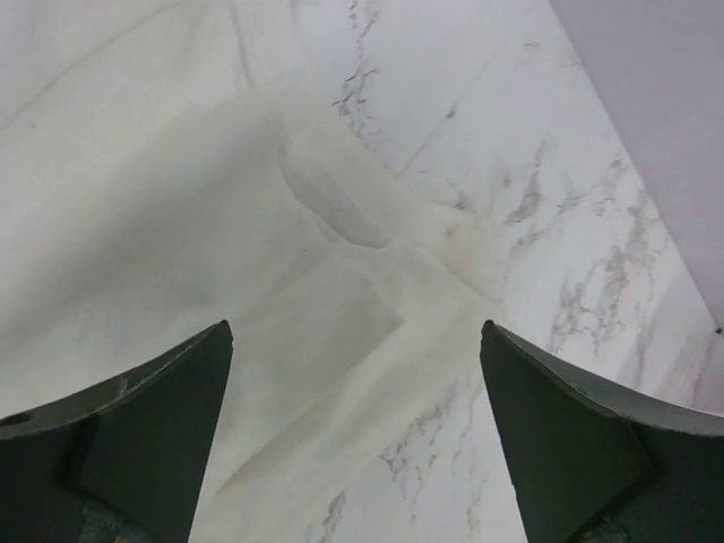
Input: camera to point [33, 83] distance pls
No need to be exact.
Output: 14 cm
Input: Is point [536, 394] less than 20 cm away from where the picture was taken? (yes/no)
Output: yes
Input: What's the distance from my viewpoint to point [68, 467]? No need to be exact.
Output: 7 cm
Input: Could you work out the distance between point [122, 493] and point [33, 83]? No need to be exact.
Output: 13 cm
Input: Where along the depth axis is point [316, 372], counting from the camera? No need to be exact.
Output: 19 cm
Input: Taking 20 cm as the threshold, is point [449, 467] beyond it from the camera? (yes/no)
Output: yes
